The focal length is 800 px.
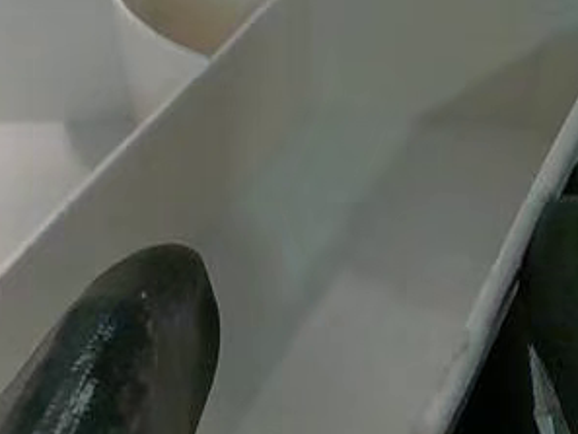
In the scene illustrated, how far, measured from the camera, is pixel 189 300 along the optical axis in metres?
0.092

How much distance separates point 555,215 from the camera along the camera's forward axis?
0.308 feet

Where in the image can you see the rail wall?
(438, 347)

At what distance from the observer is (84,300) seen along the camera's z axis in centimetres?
7.9

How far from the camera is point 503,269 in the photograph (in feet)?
0.331

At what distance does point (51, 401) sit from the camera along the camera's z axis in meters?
0.065

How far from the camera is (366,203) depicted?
0.155 metres

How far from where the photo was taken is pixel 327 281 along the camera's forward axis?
0.147 metres
